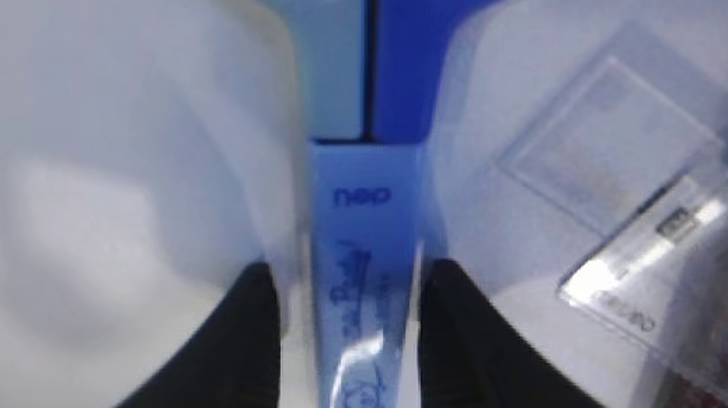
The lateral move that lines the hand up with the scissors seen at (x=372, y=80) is 0.4 cm right.
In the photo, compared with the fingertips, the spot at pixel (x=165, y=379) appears lower.
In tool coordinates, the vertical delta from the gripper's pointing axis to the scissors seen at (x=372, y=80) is 4.1 cm up.
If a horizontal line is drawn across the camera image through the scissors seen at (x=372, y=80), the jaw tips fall below it.
